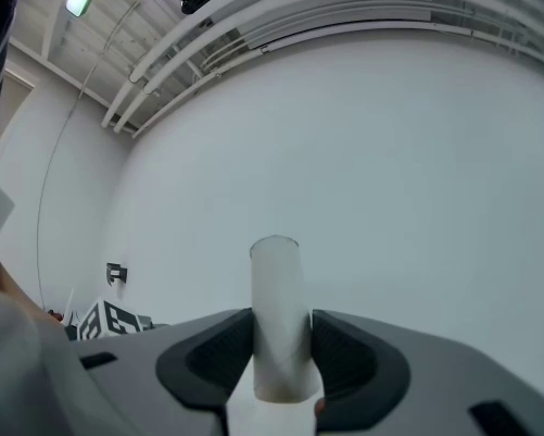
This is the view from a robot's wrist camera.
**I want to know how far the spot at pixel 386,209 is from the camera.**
The spot at pixel 386,209 sits about 336 mm away.

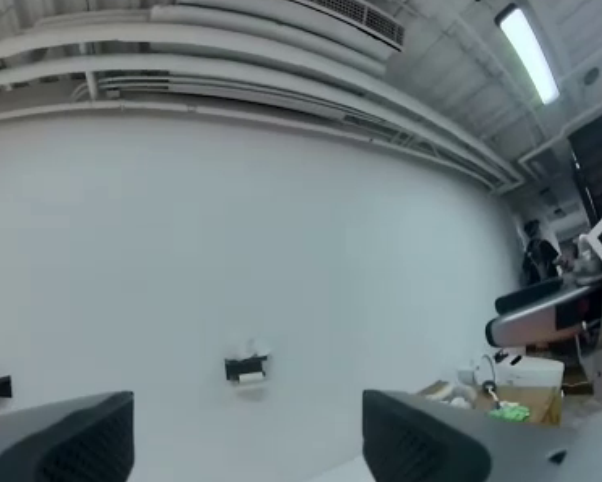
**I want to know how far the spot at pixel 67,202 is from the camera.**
The spot at pixel 67,202 sits about 793 mm away.

